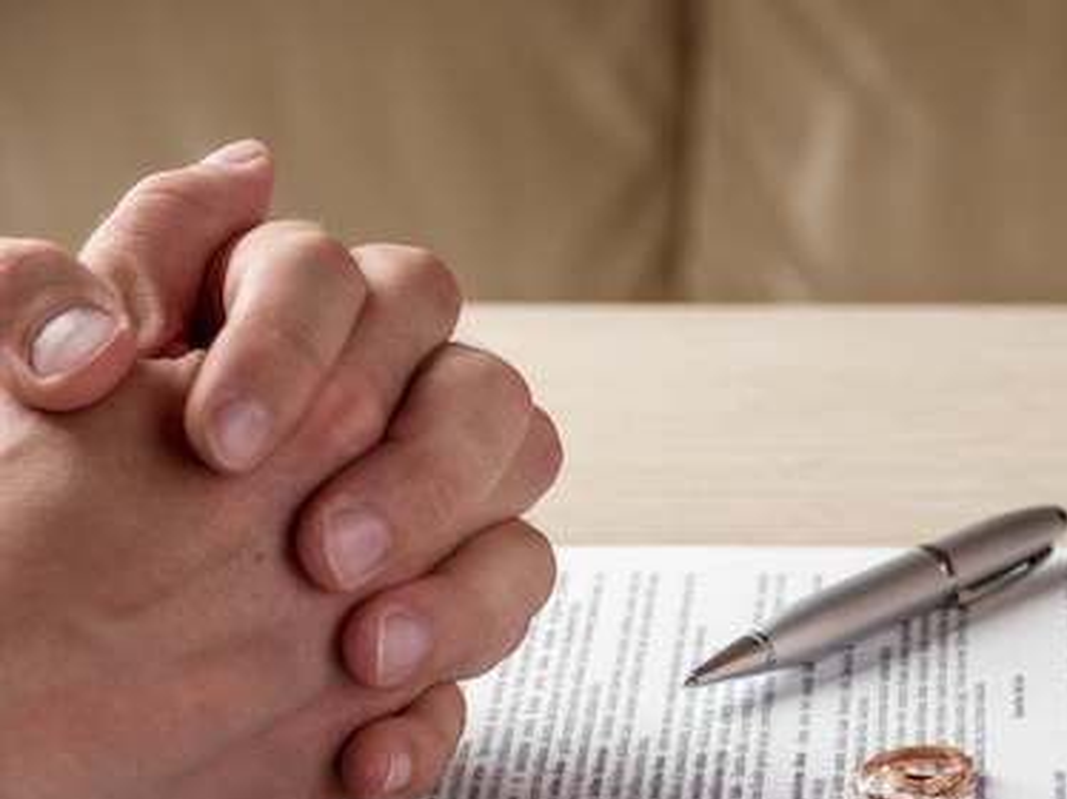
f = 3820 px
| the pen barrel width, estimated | 1.2 cm |
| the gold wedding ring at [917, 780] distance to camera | 74.0 cm |
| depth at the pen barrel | 80.5 cm |
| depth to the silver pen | 81.2 cm |
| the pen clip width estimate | 0.4 cm |
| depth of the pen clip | 83.2 cm |
